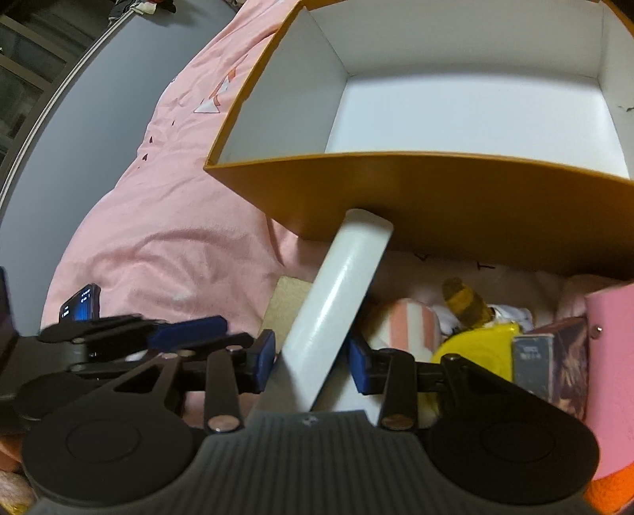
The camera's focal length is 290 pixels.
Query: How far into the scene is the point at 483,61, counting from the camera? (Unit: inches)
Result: 8.3 in.
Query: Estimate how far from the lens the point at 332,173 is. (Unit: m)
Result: 0.139 m.
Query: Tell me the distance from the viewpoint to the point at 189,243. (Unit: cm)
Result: 23.3 cm.
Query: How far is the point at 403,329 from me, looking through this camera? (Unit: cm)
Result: 15.4 cm.
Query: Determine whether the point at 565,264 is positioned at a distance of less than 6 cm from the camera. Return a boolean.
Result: False
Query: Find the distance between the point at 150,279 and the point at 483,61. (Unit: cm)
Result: 38.4 cm.
